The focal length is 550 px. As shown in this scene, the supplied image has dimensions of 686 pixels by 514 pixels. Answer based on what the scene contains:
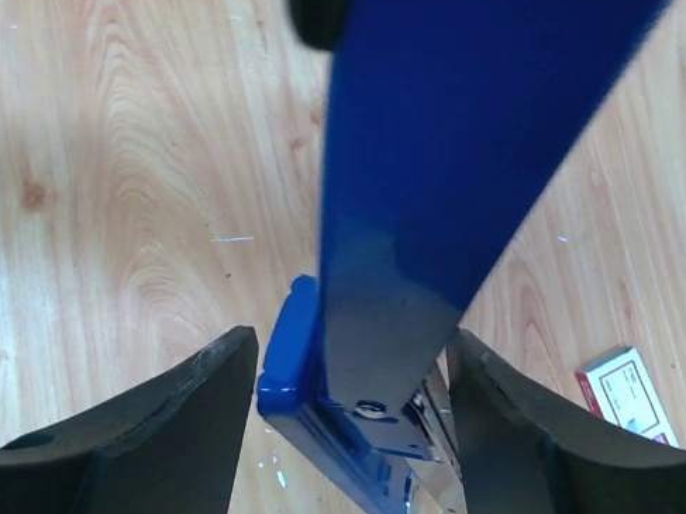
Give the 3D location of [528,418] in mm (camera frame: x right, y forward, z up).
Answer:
(29, 84, -25)

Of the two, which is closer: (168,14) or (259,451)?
(259,451)

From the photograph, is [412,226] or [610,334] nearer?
[412,226]

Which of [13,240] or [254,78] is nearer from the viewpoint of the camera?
[13,240]

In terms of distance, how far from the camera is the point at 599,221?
34.4cm

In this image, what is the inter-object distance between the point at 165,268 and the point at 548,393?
0.801 ft

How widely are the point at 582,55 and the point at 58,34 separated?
0.34 m

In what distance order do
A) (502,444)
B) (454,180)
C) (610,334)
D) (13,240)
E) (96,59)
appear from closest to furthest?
1. (454,180)
2. (502,444)
3. (13,240)
4. (96,59)
5. (610,334)

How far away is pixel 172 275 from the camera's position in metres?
0.30

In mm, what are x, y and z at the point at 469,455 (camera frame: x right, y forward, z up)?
(27, 116, -43)

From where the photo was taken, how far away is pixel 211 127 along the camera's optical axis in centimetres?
31.6

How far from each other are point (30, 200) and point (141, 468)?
0.864 ft

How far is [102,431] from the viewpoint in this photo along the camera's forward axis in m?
0.08

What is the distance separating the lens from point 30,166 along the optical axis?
298mm

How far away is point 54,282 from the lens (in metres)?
0.29

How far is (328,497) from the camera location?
294 millimetres

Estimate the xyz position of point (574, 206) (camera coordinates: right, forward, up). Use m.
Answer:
(0.148, 0.342, 0.032)

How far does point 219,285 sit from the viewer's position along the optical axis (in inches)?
11.94

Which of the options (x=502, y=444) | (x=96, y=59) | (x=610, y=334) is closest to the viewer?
(x=502, y=444)

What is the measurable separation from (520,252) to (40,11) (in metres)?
0.31

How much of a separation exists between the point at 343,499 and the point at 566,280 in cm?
18.7

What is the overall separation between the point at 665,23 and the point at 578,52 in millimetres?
421

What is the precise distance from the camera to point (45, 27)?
1.020ft
